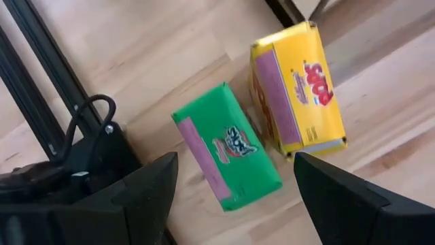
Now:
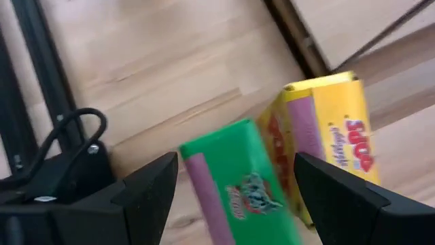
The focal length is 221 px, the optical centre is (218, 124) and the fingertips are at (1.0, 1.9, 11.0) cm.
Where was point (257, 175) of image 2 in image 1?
[234, 128]
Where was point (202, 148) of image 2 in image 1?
[189, 113]
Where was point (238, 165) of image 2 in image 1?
[220, 121]
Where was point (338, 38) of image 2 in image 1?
out of view
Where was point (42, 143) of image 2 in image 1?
[66, 131]
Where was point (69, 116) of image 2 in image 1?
[83, 104]
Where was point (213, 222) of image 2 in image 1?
[206, 169]
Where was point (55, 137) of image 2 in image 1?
[76, 124]
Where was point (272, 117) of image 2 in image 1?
[254, 75]
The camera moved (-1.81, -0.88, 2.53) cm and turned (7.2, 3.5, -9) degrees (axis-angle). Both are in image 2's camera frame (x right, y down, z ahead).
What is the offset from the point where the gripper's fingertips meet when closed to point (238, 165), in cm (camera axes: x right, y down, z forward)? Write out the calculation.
In image 1: (220, 121)
Lens distortion: small
With the camera's turn undone = (220, 121) rotated by (-7.2, -3.5, 9) degrees = (205, 148)
Parallax in x = 205 − 238 = -33 px
Pixels from centre = 205 − 218 = -13 px
Depth = (focal length × move right − pixels from centre × move ahead) / parallax = (221 × (-1.81) − (-13) × 2.53) / (-33) = (-400.01 − (-32.89)) / (-33) = -367.12 / (-33) = 11.1 cm
Right of the camera = (x − centre x) × depth / focal length = (238 − 218) × 11.1 / 221 = 1.0 cm
Down from the camera = (y − centre y) × depth / focal length = (165 − 124) × 11.1 / 221 = 2.1 cm
From the fingertips = (right, down, depth) − fingertips = (1.0, 2.1, 11.1) − (1.0, 1.9, 11.0) = (0.0, 0.2, 0.1) cm
Between the fingers? yes
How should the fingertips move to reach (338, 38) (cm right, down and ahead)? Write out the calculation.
In image 1: out of view, so can't triangulate
Depth by eye ≈ 20.2 cm
Right of the camera = (x − centre x) × depth / focal length = (338 − 218) × 20.2 / 221 = 11.0 cm
Down from the camera = (y − centre y) × depth / focal length = (38 − 124) × 20.2 / 221 = -7.9 cm
From the fingertips = (right, down, depth) − fingertips = (11.0, -7.9, 20.2) − (1.0, 1.9, 11.0) = (10.0, -9.8, 9.2) cm
Between the fingers? no
